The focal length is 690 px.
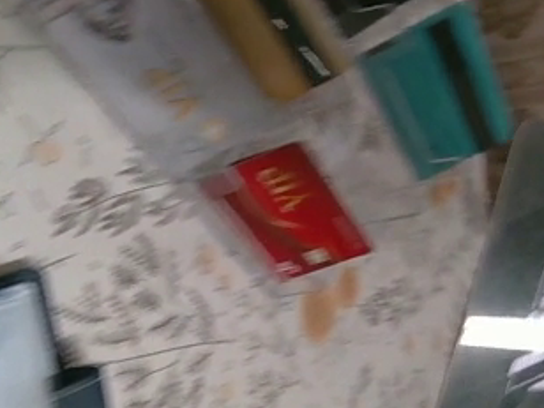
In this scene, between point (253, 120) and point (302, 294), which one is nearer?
point (253, 120)

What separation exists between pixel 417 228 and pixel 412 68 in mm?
241

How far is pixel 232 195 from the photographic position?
322mm

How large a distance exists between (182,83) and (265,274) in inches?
5.04

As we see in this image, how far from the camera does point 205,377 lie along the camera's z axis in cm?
32.6

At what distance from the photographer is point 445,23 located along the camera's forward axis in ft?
1.033

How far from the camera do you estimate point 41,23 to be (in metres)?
0.260

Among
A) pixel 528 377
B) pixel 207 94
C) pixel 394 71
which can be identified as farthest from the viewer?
pixel 394 71

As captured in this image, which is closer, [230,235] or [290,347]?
[230,235]

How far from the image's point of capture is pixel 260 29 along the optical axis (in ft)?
0.902

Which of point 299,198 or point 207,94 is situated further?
point 299,198

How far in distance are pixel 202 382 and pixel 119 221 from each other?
9.0 cm

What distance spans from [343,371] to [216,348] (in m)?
0.130

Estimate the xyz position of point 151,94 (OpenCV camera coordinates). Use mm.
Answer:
(-49, -44, 283)

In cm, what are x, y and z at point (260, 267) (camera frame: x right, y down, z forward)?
(-0.6, 3.4, 36.5)

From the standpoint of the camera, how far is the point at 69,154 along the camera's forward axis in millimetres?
271

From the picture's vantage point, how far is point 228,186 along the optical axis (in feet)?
1.044

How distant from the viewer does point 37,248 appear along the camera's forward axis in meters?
0.255

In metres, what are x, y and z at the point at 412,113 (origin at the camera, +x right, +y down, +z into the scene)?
(0.070, -0.044, 0.343)

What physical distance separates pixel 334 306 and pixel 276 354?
2.76 inches

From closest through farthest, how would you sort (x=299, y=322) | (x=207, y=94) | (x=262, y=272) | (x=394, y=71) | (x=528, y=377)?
(x=528, y=377), (x=207, y=94), (x=394, y=71), (x=262, y=272), (x=299, y=322)

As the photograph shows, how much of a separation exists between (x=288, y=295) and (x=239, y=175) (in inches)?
3.95

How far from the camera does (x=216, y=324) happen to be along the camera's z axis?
0.335 meters
